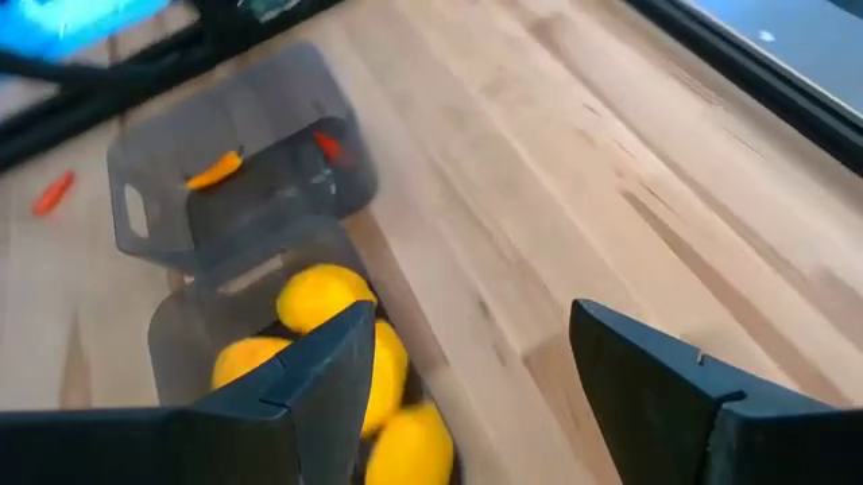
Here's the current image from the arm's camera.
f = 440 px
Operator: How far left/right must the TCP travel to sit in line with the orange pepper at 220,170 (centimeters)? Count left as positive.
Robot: 22.1
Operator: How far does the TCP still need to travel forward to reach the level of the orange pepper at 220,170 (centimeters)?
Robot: 31.7
